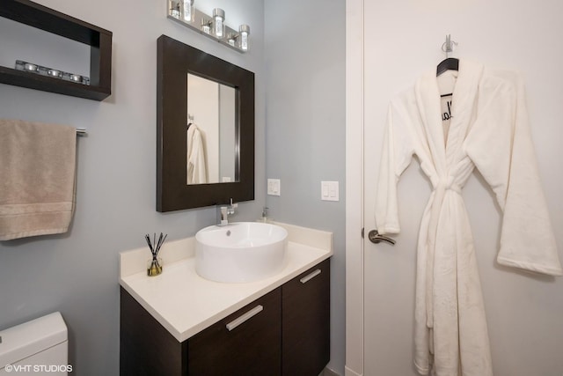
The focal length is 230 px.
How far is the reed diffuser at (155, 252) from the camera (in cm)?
109.5
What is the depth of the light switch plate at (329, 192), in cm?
135.3
